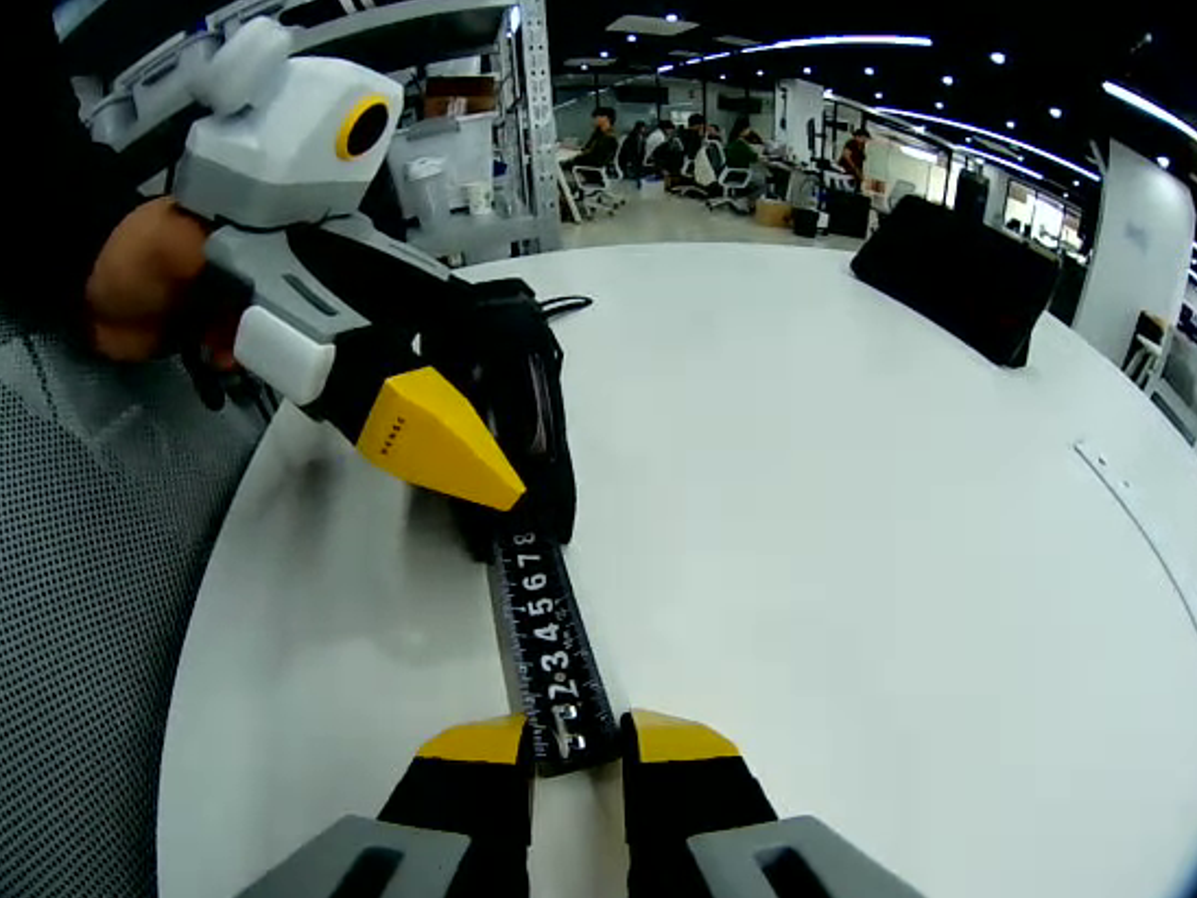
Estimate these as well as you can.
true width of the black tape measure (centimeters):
2.3
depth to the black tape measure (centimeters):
11.5
